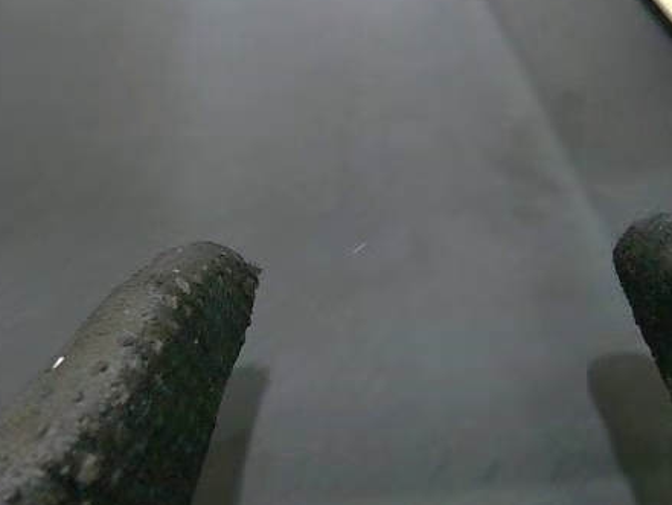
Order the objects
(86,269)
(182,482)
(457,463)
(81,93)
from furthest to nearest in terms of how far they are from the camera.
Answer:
(81,93) > (86,269) > (457,463) > (182,482)

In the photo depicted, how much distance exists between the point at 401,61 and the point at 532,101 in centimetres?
4.7

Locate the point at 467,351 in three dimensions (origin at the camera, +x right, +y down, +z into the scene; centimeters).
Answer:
(2.9, 2.2, 13.7)

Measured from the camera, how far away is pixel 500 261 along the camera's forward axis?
0.505 feet

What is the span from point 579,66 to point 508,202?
0.07 meters

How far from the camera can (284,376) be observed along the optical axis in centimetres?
13.5

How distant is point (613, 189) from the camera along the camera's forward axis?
0.551ft

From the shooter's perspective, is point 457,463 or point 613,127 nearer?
point 457,463

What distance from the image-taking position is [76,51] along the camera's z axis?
21.1 cm

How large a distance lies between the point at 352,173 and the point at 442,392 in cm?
7.0

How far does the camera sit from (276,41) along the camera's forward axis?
215 mm

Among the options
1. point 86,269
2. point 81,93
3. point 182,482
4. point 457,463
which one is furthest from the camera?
point 81,93

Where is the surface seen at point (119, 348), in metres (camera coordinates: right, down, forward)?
(-0.023, 0.010, 0.069)

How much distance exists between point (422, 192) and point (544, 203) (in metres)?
0.03

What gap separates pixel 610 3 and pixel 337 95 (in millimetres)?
125

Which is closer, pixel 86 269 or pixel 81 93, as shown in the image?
pixel 86 269

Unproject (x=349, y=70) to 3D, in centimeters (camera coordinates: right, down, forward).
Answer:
(0.5, -6.1, 20.4)

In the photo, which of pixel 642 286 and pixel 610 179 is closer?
pixel 642 286

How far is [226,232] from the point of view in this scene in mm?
161

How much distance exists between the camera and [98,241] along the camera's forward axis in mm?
159

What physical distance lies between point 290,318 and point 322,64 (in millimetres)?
100

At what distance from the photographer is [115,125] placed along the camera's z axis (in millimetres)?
187

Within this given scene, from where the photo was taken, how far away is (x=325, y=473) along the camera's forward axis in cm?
12.1
